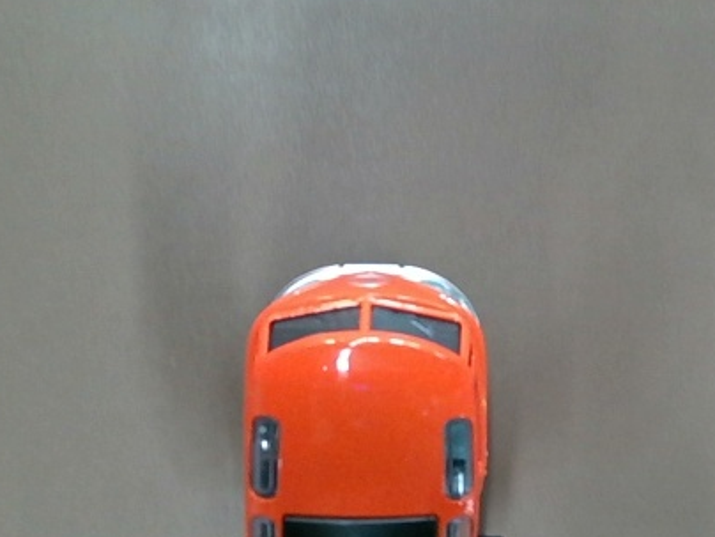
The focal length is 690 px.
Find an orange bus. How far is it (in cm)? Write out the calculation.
Pixel: (363, 364)
Endpoints: (246, 498), (480, 498)
Size in the image = 480 - 246 = 234 px
Real size ≈ 4.1 cm
Depth = focal length × real size / size in the image = 690 × 4.1 / 234 = 12.1 cm
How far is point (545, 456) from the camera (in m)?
0.172
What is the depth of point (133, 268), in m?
0.165
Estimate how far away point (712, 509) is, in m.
0.175
